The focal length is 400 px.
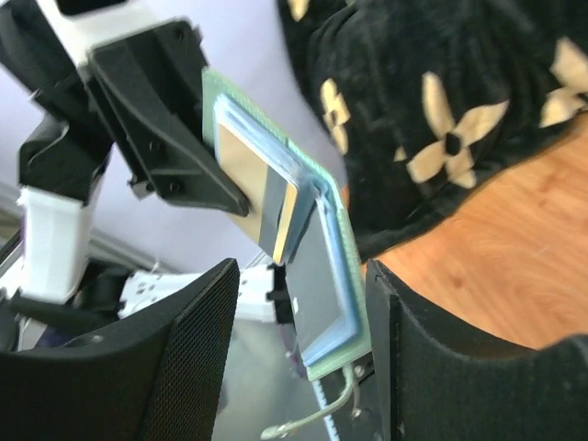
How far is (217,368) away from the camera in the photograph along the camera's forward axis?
0.12m

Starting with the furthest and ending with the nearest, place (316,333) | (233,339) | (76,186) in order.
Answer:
(233,339) → (76,186) → (316,333)

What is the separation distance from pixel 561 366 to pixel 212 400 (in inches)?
3.88

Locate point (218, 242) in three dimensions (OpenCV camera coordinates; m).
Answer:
(-0.157, 0.045, 0.842)

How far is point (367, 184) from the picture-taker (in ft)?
1.93

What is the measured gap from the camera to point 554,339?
38.3cm

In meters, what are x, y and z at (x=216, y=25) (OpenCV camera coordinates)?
(-0.121, -0.308, 0.626)

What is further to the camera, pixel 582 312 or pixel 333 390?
pixel 333 390

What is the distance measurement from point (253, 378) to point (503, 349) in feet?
2.23

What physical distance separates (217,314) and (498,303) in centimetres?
42.4

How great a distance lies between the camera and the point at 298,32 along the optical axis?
0.63 m

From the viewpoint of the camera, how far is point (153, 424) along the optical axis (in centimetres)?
7.4

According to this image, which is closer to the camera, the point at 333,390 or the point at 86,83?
the point at 86,83

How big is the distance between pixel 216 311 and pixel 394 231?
1.715 ft

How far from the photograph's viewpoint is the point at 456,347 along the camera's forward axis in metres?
0.07

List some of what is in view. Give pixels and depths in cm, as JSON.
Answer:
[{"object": "gold card", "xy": [248, 175], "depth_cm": 20.3}]

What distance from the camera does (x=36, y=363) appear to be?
0.04m

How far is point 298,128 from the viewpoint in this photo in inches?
29.51
